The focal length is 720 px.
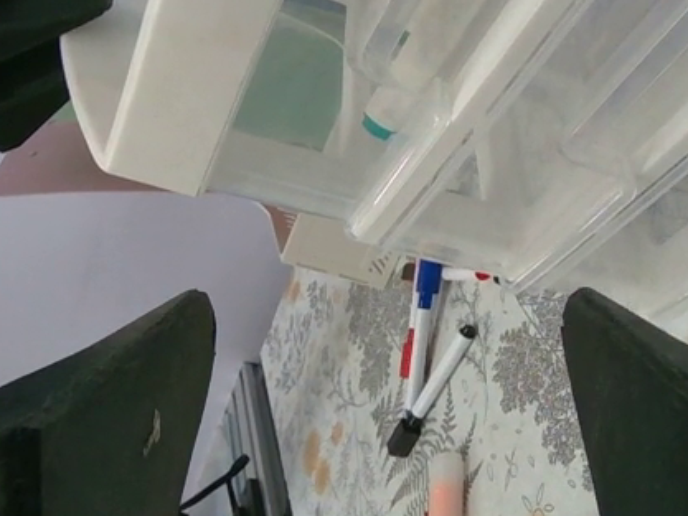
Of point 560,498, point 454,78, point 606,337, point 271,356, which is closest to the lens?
point 606,337

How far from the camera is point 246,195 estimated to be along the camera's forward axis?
0.244 m

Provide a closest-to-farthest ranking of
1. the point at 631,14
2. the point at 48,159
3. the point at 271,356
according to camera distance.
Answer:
the point at 631,14 < the point at 48,159 < the point at 271,356

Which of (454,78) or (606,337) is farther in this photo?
(454,78)

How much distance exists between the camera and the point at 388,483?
491 millimetres

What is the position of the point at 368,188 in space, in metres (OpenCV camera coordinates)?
(0.009, -0.024, 0.243)

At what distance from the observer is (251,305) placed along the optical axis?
92.2 centimetres

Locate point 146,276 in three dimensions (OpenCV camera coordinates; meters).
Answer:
(-0.236, 0.021, 0.874)

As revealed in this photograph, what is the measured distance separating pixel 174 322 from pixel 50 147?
50.2 cm

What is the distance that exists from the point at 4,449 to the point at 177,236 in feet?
2.651

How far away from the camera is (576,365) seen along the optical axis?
0.138m

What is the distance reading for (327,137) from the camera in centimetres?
23.3

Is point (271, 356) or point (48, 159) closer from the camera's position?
point (48, 159)

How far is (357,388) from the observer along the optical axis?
58.3cm

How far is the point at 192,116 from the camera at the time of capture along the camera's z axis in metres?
0.205

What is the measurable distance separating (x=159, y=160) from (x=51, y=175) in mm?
366

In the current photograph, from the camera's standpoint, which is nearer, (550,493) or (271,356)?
(550,493)

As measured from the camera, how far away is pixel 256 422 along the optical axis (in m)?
0.820

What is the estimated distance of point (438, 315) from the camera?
1.586ft

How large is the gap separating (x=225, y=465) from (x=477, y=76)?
0.783 m

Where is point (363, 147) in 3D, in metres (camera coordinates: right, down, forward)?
(0.007, -0.037, 0.236)

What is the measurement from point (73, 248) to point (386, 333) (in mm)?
453

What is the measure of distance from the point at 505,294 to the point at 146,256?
55.6 cm
